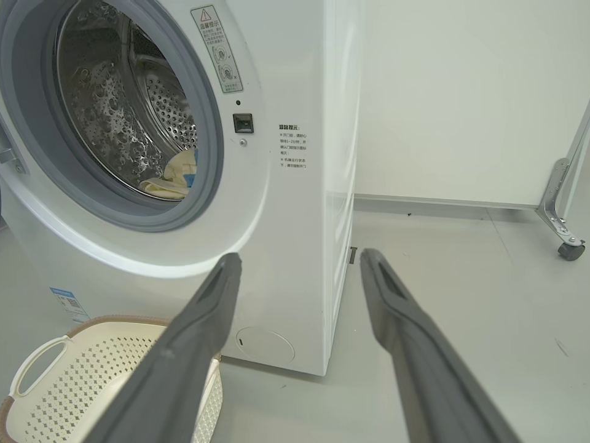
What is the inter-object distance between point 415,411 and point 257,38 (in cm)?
30.4

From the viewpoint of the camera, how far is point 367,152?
966 millimetres

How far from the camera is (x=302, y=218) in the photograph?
1.207 feet

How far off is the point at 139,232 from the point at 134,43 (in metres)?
0.432

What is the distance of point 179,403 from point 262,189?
32.3 cm

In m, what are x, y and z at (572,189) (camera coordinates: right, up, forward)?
(0.876, 0.100, 0.918)

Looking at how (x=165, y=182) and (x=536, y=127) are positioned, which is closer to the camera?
(x=165, y=182)

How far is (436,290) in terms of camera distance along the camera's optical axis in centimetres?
75.4

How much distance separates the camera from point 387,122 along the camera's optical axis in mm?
908

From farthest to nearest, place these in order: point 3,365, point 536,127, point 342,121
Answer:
point 536,127, point 3,365, point 342,121

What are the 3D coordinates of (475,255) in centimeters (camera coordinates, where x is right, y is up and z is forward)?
(52.2, -9.8, 86.4)

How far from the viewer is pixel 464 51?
2.531 feet

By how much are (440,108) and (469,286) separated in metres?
0.498

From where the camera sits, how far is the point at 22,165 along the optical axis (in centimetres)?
46.7

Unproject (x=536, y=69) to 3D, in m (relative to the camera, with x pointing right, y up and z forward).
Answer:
(0.629, 0.398, 0.757)

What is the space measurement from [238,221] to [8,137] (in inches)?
14.54

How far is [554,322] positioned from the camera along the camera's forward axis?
0.651 meters

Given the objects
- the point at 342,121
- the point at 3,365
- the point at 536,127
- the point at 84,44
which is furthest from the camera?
the point at 536,127

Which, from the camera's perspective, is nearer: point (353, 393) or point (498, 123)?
point (353, 393)

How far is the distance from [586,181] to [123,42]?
1.729 meters

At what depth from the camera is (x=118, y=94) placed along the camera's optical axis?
0.660 meters

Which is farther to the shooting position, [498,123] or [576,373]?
[498,123]

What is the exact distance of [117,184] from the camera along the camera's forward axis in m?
0.532
